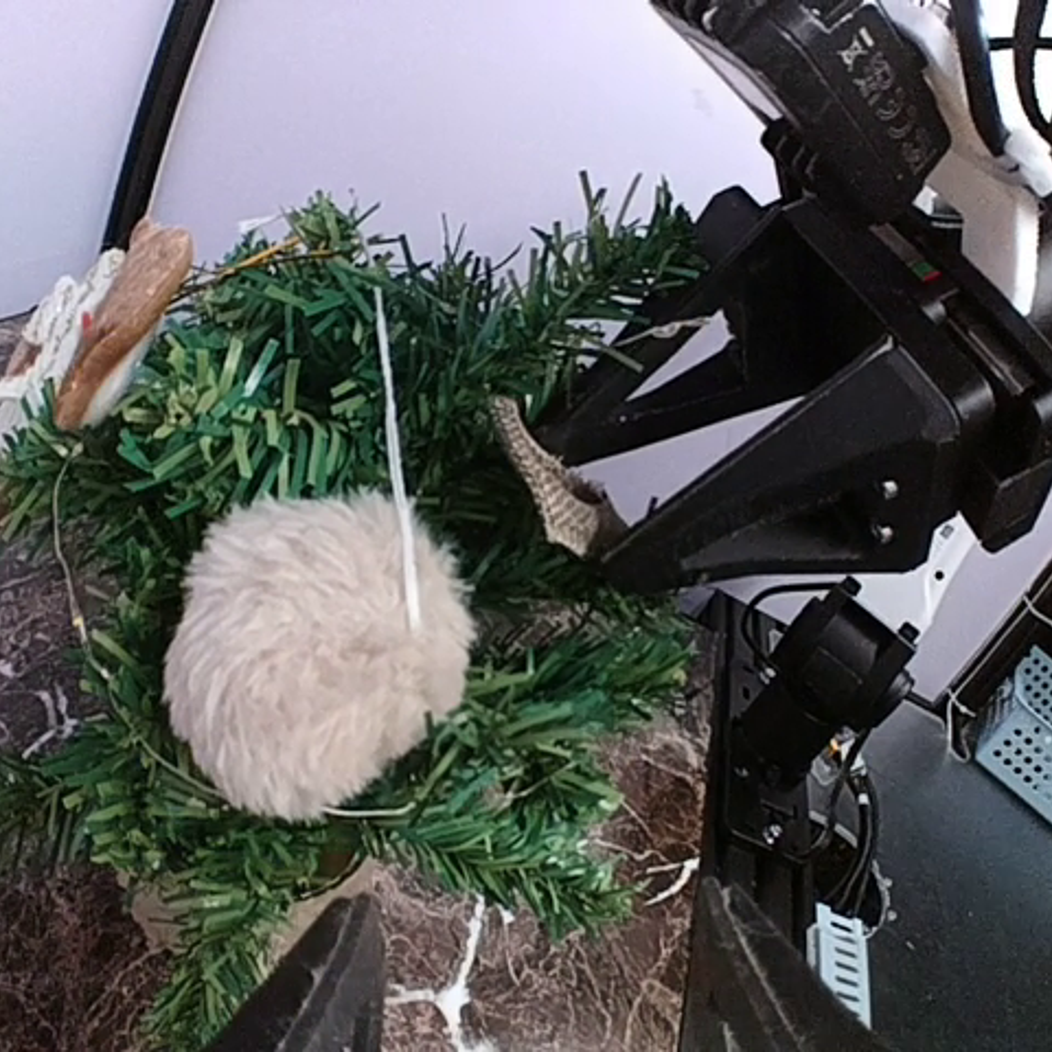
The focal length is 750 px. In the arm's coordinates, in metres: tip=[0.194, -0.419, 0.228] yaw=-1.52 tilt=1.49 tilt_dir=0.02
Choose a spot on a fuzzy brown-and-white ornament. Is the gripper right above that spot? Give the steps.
Fuzzy brown-and-white ornament: at (303, 684)
Spot straight below the gripper: below the image
Gap right in the image ~ -0.039 m
Gap up in the image ~ 0.024 m
Image right, in the arm's axes = (cos(yaw), sin(yaw)) = (cos(-1.52), sin(-1.52)) = (0.051, -0.999)
Image up, in the arm's axes = (-sin(yaw), cos(yaw)) = (0.999, 0.051)
Move = gap right * image right + gap up * image up = -0.039 * (0.051, -0.999) + 0.024 * (0.999, 0.051) = (0.022, 0.040) m
Target = tip + move = (0.194, -0.419) + (0.022, 0.040) = (0.216, -0.379) m
Length of the move = sqrt(0.022**2 + 0.040**2) = 0.046 m
Lined up (within 0.02 m)? 0.046 >= 0.02, so no
